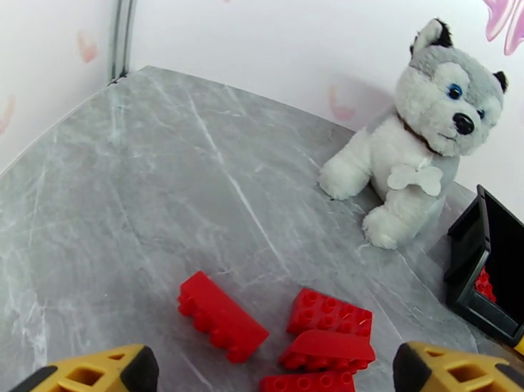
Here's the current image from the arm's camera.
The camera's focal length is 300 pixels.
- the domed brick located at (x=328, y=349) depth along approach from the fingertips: 6 cm
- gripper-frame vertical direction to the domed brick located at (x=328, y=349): down
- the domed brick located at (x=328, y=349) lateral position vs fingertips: 3 cm right
